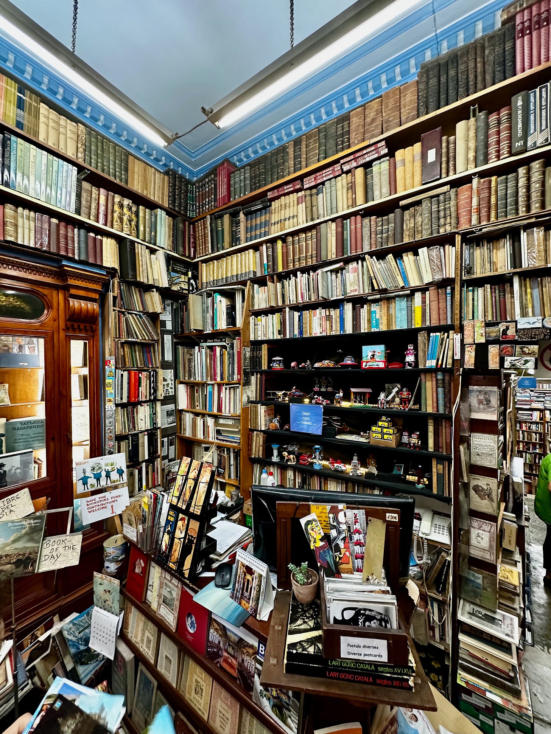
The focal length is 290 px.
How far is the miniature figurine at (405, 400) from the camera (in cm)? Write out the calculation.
Endpoints: (404, 387), (406, 410)
Physical size ≈ 16.3 cm
Size in the image = √((406 − 404)² + (410 − 387)²) = 23 px
Distance from the camera = focal length × physical size / size in the image = 290 × 16.3 / 23 = 205.5 cm
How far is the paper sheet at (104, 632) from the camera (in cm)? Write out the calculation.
Endpoints: (122, 612), (110, 659)
Physical size ≈ 24.4 cm
Size in the image = √((122 − 110)² + (659 − 612)²) = 49 px
Distance from the camera = focal length × physical size / size in the image = 290 × 24.4 / 49 = 144.4 cm
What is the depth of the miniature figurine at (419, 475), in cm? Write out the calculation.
Endpoints: (421, 465), (418, 488)
Physical size ≈ 15.5 cm
Size in the image = √((421 − 418)² + (488 − 465)²) = 23 px
Distance from the camera = focal length × physical size / size in the image = 290 × 15.5 / 23 = 195.4 cm
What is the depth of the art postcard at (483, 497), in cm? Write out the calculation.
Endpoints: (483, 476), (483, 512)
Physical size ≈ 20.0 cm
Size in the image = 512 − 476 = 36 px
Distance from the camera = focal length × physical size / size in the image = 290 × 20.0 / 36 = 161.1 cm
